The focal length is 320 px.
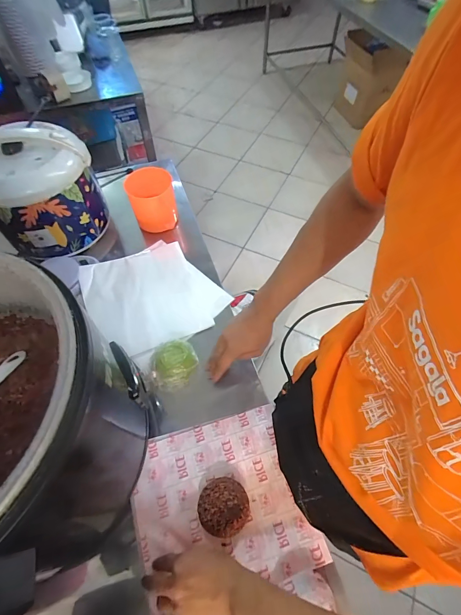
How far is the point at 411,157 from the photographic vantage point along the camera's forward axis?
0.244 m

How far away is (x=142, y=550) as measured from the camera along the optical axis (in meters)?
0.484

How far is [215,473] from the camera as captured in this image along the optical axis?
54.3 cm

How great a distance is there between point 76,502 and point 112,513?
12.0 cm

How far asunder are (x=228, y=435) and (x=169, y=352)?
189 millimetres

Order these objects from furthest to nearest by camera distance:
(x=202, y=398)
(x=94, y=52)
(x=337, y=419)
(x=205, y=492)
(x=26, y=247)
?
(x=94, y=52)
(x=26, y=247)
(x=202, y=398)
(x=205, y=492)
(x=337, y=419)

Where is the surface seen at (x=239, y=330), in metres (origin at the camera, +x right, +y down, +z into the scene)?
(0.016, 0.041, 0.560)

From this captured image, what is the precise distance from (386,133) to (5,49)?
1688 millimetres

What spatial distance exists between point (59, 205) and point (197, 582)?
2.320 ft

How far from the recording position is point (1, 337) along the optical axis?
1.747 feet

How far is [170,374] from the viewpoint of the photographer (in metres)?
0.592

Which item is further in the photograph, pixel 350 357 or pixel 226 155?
pixel 226 155

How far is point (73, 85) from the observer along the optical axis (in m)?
1.264

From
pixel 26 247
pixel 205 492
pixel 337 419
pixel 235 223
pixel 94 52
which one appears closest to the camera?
pixel 337 419

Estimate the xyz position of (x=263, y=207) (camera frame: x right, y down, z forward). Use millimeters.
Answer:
(218, -661, 2103)

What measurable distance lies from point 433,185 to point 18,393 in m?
0.595

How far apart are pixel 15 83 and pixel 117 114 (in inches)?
22.57

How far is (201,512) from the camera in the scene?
1.582 ft

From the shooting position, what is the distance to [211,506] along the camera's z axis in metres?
0.480

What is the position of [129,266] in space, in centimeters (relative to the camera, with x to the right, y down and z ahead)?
(-25.0, -10.0, 78.2)

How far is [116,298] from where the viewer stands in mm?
738

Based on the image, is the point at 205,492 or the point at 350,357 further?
the point at 205,492

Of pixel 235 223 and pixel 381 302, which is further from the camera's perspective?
pixel 235 223
